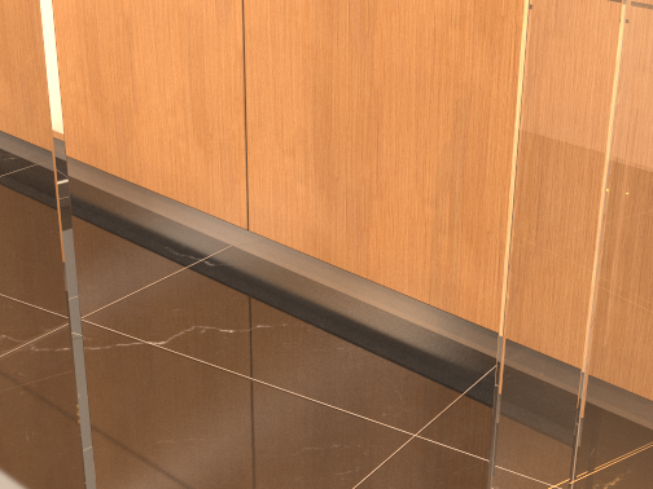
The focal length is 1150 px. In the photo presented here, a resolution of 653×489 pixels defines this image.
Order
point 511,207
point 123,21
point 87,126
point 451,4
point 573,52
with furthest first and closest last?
point 87,126, point 123,21, point 451,4, point 511,207, point 573,52

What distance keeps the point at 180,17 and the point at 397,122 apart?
2.70 feet

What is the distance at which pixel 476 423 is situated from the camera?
2535 mm

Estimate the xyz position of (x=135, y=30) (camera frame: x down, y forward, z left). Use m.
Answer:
(-0.62, 3.44, 0.55)

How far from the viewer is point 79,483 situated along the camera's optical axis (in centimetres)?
176

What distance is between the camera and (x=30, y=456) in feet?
6.09

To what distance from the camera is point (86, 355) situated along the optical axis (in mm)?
2838

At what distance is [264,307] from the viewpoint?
3.09 m

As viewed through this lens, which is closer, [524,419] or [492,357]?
[524,419]

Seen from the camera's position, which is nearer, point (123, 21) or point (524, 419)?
point (524, 419)

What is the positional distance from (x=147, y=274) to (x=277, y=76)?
68 cm

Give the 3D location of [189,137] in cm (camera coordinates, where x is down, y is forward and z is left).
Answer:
(-31, 339, 39)

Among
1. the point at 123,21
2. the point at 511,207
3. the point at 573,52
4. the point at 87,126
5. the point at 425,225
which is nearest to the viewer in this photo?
the point at 573,52

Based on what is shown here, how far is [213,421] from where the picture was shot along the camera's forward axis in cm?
255

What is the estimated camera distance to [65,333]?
1.67m

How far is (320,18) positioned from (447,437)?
109 centimetres

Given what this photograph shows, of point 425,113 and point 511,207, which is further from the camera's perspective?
point 425,113

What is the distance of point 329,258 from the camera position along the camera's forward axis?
3090 mm

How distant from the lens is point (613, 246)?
0.91 meters

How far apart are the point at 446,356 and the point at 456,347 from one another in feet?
0.19

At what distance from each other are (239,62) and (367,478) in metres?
1.29

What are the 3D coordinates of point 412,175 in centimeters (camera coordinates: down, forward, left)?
(-17, 279, -21)

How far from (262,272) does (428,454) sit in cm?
103
